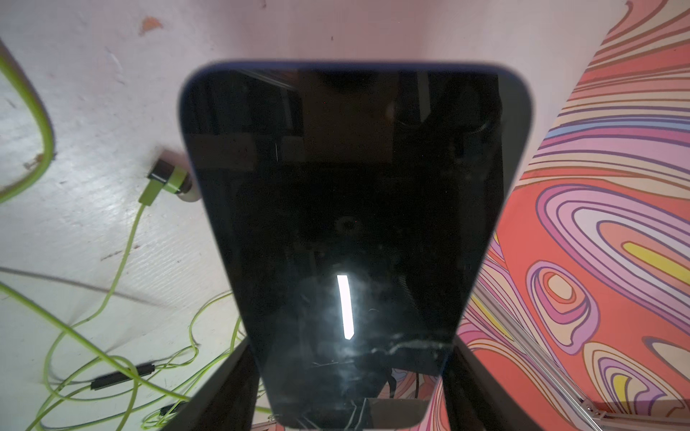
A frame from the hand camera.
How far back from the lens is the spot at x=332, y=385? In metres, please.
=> 0.088m.
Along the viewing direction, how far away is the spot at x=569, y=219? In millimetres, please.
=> 458mm.
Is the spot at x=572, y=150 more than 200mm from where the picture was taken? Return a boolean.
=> True
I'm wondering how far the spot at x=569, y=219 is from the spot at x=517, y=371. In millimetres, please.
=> 480mm.
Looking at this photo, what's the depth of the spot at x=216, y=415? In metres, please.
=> 0.067m.
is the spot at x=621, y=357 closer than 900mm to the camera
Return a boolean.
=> True
